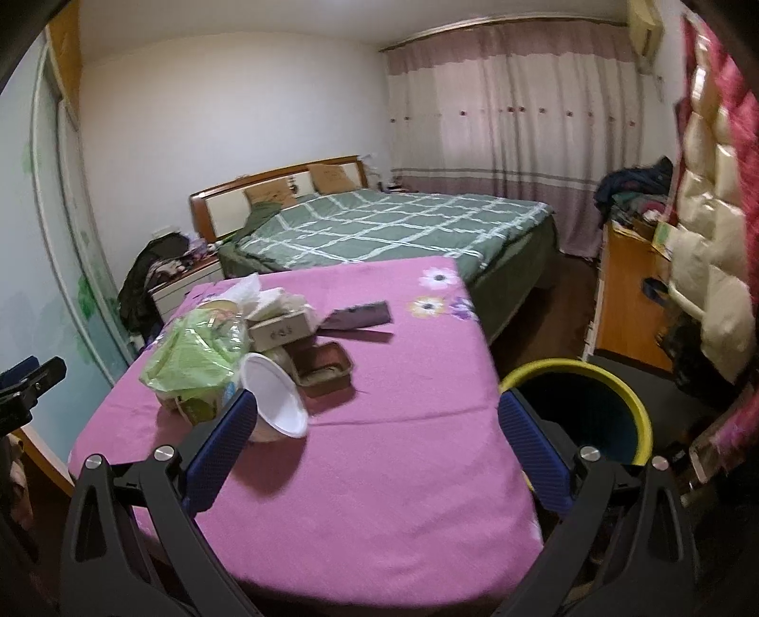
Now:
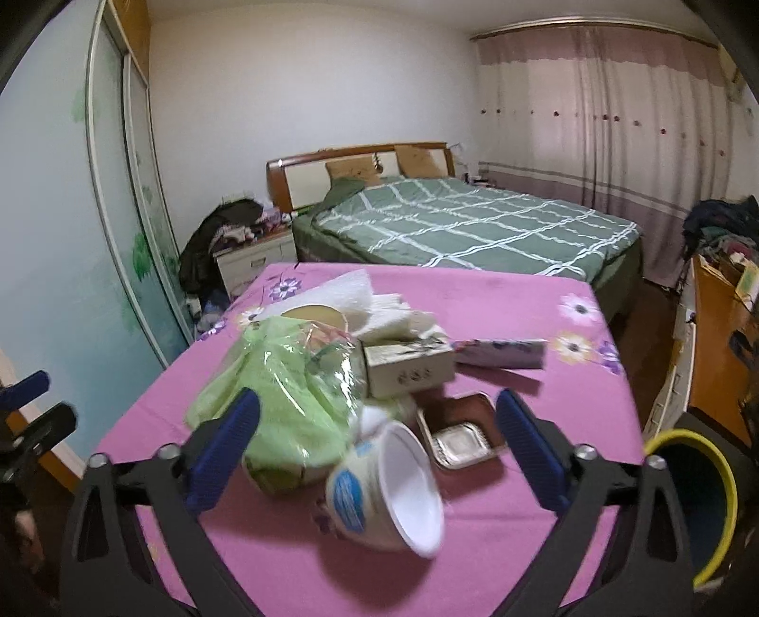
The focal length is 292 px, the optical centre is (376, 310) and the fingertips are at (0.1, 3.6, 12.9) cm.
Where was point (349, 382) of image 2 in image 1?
[237, 339]
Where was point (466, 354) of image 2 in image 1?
[332, 322]
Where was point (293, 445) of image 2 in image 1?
[202, 377]
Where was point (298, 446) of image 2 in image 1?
[205, 377]
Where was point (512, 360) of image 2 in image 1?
[364, 320]
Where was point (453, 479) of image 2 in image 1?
[316, 401]
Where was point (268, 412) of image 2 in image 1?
[188, 361]
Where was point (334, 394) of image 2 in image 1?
[230, 350]
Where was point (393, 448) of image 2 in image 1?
[264, 375]
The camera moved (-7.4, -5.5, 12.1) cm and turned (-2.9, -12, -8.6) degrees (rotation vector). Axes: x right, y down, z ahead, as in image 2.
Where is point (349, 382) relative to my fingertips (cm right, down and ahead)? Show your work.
In image 1: (237, 339)
Lens distortion: small
Corrected for the turn = (237, 339) rotated by (2.9, 12, 8.6) degrees = (305, 307)
Shift in y = 307 − 382 = -75 px
Pixels from centre = 307 − 310 = -3 px
Depth = (focal length × move down − pixels from centre × move ahead) ÷ shift = (292 × (-5.5) − (-3) × 12.1) ÷ (-75) = (-1606 − (-36.3)) ÷ (-75) = -1569.7 ÷ (-75) = 20.9 cm
Right of the camera ≈ -2.0 cm
Down from the camera ≈ 5.3 cm
From the fingertips = (right, down, depth) − fingertips = (-2.0, 5.3, 20.9) − (0.1, 3.6, 12.9) = (-2.1, 1.7, 8.0) cm
Between the fingers? no
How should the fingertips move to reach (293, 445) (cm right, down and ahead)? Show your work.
In image 1: (202, 377)
Lens distortion: significant, but it mostly cancels in the depth
Corrected for the turn = (202, 377) rotated by (2.9, 12, 8.6) degrees = (272, 336)
Shift in y = 336 − 445 = -109 px
Pixels from centre = 336 − 310 = 26 px
Depth = (focal length × move down − pixels from centre × move ahead) ÷ shift = (292 × (-5.5) − 26 × 12.1) ÷ (-109) = (-1606 − 314.6) ÷ (-109) = -1920.6 ÷ (-109) = 17.6 cm
Right of the camera ≈ -5.6 cm
Down from the camera ≈ 9.1 cm
From the fingertips = (right, down, depth) − fingertips = (-5.6, 9.1, 17.6) − (0.1, 3.6, 12.9) = (-5.7, 5.5, 4.7) cm
Between the fingers? no
